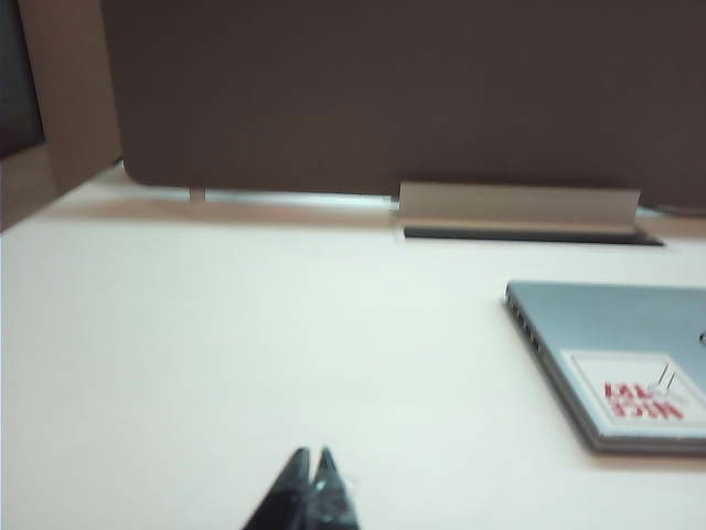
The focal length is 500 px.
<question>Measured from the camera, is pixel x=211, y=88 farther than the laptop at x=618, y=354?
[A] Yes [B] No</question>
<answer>A</answer>
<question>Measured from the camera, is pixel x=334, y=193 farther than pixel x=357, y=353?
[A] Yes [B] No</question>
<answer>A</answer>
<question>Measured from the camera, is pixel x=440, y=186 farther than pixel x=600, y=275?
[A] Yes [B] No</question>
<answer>A</answer>
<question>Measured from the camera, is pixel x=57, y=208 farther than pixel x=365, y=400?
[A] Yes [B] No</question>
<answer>A</answer>
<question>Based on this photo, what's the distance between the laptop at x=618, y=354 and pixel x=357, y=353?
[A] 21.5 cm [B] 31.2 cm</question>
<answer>A</answer>
